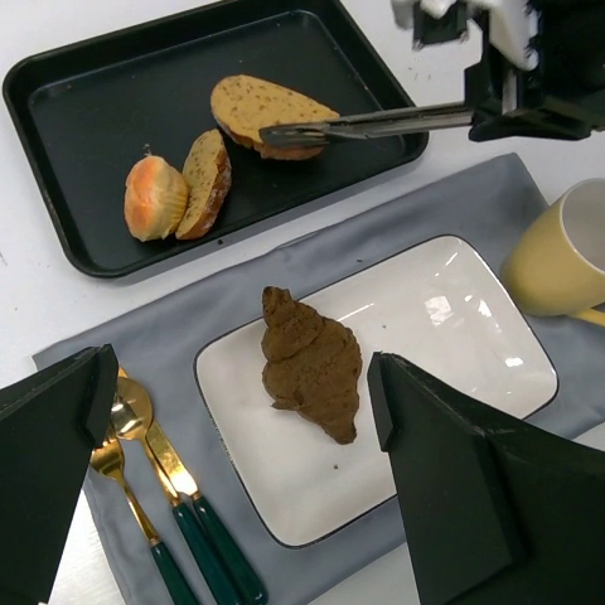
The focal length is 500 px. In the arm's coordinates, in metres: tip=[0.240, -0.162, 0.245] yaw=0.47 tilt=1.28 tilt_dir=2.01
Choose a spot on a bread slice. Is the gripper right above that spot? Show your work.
Bread slice: at (250, 103)
Going straight down, the gripper lands at: (225, 447)
Gap right in the picture ≈ 0.011 m
Gap up in the picture ≈ 0.287 m
Picture right, in the arm's axes = (cos(yaw), sin(yaw)) = (cos(0.47), sin(0.47)) = (0.892, 0.453)
Picture up, in the arm's axes = (-sin(yaw), cos(yaw)) = (-0.453, 0.892)
Move = gap right · picture right + gap up · picture up = 0.011 · (0.892, 0.453) + 0.287 · (-0.453, 0.892) = (-0.120, 0.261) m
Goal = tip + move = (0.240, -0.162) + (-0.120, 0.261) = (0.120, 0.099) m
Distance to move = √((-0.120)² + 0.261²) = 0.287 m
Lined up (within 0.02 m)? 0.287 ≥ 0.02, so no
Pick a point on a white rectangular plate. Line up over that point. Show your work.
White rectangular plate: at (431, 305)
Going straight down, the gripper lands at: (225, 447)
Gap right in the picture ≈ 0.164 m
Gap up in the picture ≈ 0.115 m
Picture right, in the arm's axes = (cos(yaw), sin(yaw)) = (cos(0.47), sin(0.47)) = (0.892, 0.453)
Picture up, in the arm's axes = (-sin(yaw), cos(yaw)) = (-0.453, 0.892)
Move = gap right · picture right + gap up · picture up = 0.164 · (0.892, 0.453) + 0.115 · (-0.453, 0.892) = (0.094, 0.177) m
Goal = tip + move = (0.240, -0.162) + (0.094, 0.177) = (0.334, 0.015) m
Distance to move = √(0.094² + 0.177²) = 0.200 m
Lined up already (within 0.02 m)? 0.200 ≥ 0.02, so no
